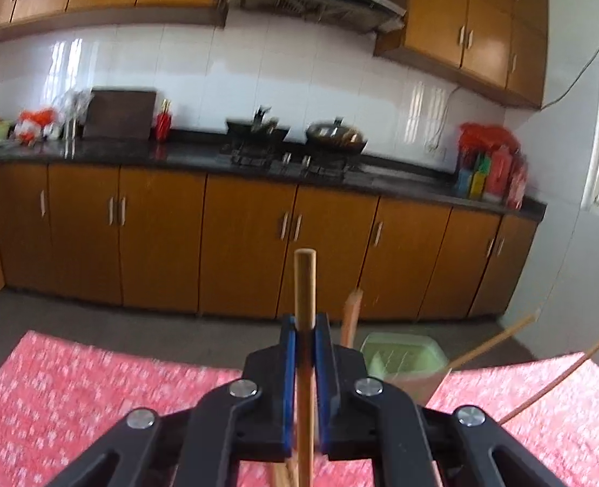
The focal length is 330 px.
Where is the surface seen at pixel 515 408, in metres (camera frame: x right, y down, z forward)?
(0.368, 0.283, 0.429)

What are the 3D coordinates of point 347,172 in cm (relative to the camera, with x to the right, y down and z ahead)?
(23.1, -34.6, 158.8)

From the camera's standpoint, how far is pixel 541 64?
1481 millimetres

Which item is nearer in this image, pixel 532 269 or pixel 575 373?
pixel 575 373

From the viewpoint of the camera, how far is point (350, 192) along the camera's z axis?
1390 millimetres

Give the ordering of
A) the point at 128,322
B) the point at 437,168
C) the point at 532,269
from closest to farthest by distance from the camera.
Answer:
the point at 128,322 < the point at 532,269 < the point at 437,168

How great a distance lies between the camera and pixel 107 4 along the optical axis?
1.04 m

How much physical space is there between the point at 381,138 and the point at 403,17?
2.464 feet

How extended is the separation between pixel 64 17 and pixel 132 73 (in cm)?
55.2

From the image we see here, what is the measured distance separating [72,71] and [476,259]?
2563 millimetres

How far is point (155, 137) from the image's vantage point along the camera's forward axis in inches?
63.99

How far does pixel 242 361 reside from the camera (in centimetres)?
132.0

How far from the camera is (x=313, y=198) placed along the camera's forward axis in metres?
1.37

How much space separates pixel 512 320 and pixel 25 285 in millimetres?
2876

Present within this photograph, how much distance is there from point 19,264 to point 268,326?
134.2cm

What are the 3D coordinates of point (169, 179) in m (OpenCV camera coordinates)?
(-0.515, -0.255, 1.234)

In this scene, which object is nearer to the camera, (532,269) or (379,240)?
(379,240)

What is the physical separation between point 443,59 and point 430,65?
0.476 ft

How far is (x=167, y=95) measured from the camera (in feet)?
5.21

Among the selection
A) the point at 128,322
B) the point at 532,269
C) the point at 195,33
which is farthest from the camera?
the point at 532,269

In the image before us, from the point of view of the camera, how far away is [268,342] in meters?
1.47

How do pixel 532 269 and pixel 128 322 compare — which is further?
pixel 532 269

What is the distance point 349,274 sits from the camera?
1.54m
